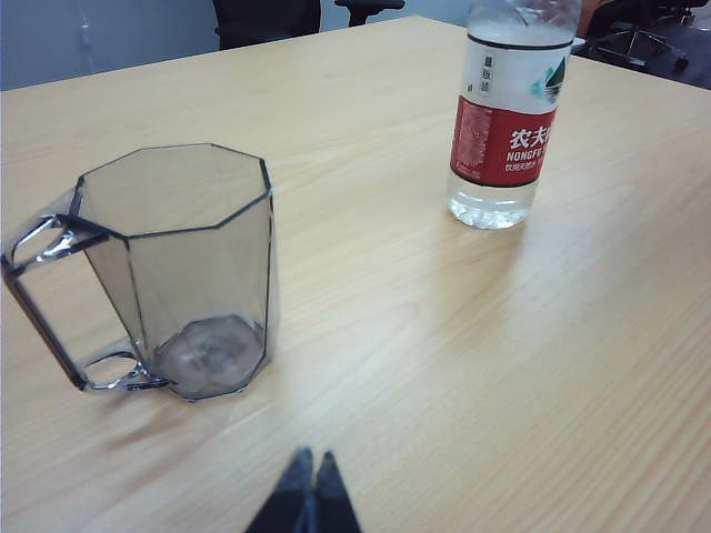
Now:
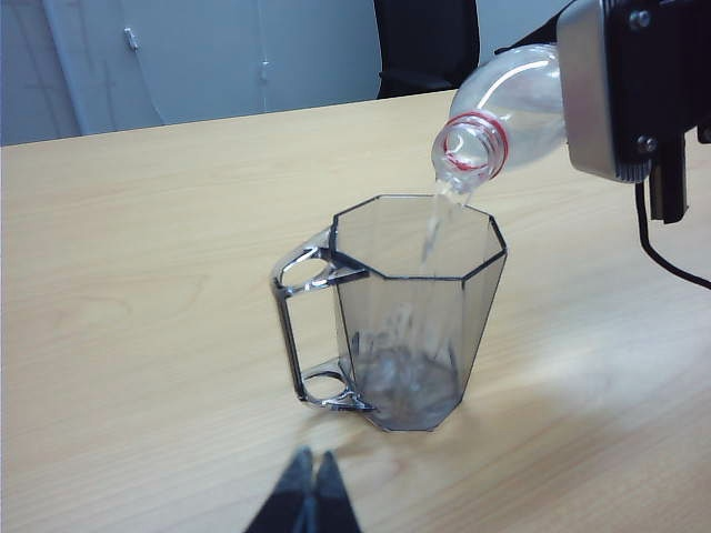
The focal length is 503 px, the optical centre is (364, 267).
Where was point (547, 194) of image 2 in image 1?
[370, 139]
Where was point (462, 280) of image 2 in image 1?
[216, 228]
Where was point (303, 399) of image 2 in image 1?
[83, 387]
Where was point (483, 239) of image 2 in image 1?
[255, 184]
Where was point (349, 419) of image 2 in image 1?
[152, 396]
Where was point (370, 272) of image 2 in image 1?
[109, 234]
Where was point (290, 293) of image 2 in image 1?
[18, 269]
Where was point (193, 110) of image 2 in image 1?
[6, 86]
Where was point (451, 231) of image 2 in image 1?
[226, 181]
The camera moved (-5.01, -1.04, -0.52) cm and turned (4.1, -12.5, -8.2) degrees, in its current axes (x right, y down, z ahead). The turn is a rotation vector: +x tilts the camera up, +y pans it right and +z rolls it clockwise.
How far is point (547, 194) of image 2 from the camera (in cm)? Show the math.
Same point in image 1: (370, 139)
Lens distortion: small
Without the rotation = (370, 139) rotated by (-4.1, 12.5, 8.2) degrees = (497, 184)
Disparity in x = 497 - 547 = -50 px
Pixels from centre = 497 - 364 = 133 px
Depth = (focal length * move right - pixels from centre * move ahead) / disparity = (503 * (-5.01) - 133 * (-0.52)) / (-50) = (-2520.03 - (-69.16)) / (-50) = -2450.87 / (-50) = 49.0 cm
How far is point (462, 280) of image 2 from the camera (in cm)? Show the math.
Same point in image 1: (216, 228)
Lens distortion: small
Without the rotation = (216, 228) rotated by (-4.1, 12.5, 8.2) degrees = (334, 253)
Disparity in x = 334 - 462 = -128 px
Pixels from centre = 334 - 364 = -30 px
Depth = (focal length * move right - pixels from centre * move ahead) / disparity = (503 * (-5.01) - (-30) * (-0.52)) / (-128) = (-2520.03 - 15.6) / (-128) = -2535.63 / (-128) = 19.8 cm
